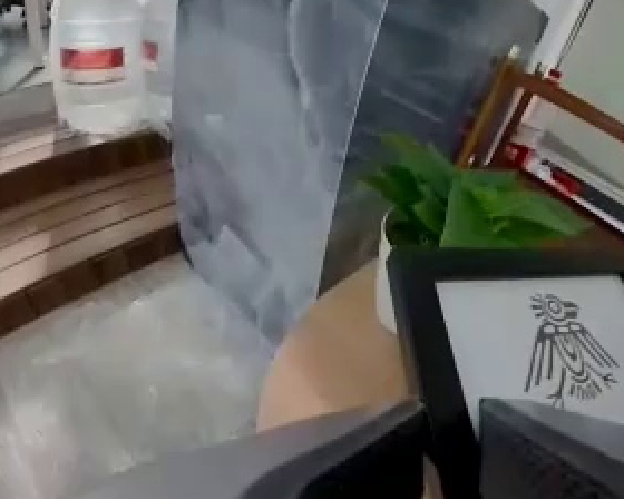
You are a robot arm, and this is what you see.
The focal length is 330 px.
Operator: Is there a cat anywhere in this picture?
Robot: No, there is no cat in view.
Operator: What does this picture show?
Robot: It shows a tilted indoor view of a potted plant and a framed bird drawing on a wooden table, beside a grey marbled block and some wooden steps.
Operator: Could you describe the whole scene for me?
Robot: A round wooden table holds a leafy green plant in a white pot and a black-framed picture of a stylised bird, with dark gripper jaws in the foreground. Behind it stands a tall grey marbled block on a shiny pale floor. Curved wooden steps are on the left, with large clear bottles on them, and a brown wooden frame stands on the right.
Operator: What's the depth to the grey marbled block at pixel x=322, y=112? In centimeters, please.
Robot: 37.7 centimeters.
